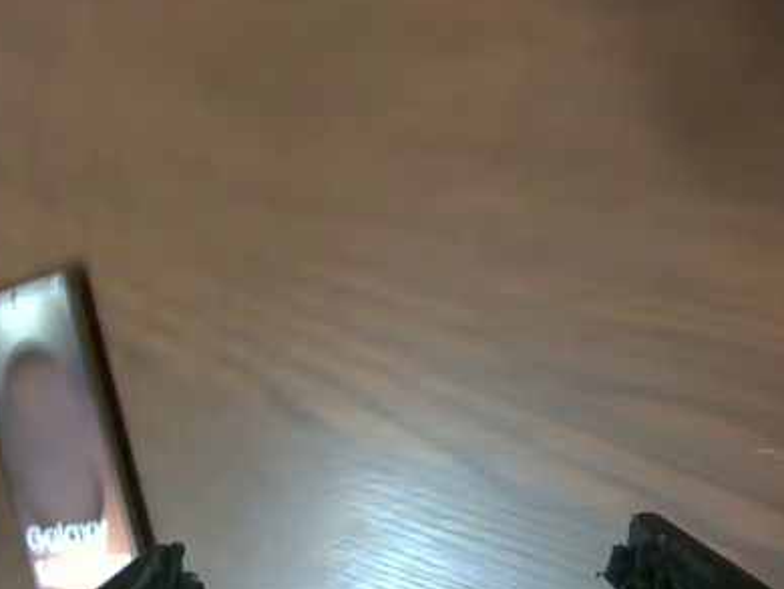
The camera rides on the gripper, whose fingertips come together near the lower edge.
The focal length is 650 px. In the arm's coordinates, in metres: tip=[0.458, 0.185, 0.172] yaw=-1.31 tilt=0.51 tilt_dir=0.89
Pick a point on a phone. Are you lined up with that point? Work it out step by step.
Phone: pixel (33, 322)
Where the gripper would land: (522, 421)
Offset right in the picture ≈ -0.247 m
Offset up in the picture ≈ 0.041 m
Picture right, in the arm's axes = (cos(yaw), sin(yaw)) = (cos(-1.31), sin(-1.31)) = (0.258, -0.966)
Picture up, in the arm's axes = (-sin(yaw), cos(yaw)) = (0.966, 0.258)
Move = offset right · picture right + offset up · picture up = -0.247 · (0.258, -0.966) + 0.041 · (0.966, 0.258) = (-0.024, 0.249) m
New position = tip + move = (0.458, 0.185) + (-0.024, 0.249) = (0.434, 0.434) m
Length of the move = √((-0.024)² + 0.249²) = 0.250 m
Lined up (within 0.02 m)? 0.250 ≥ 0.02, so no
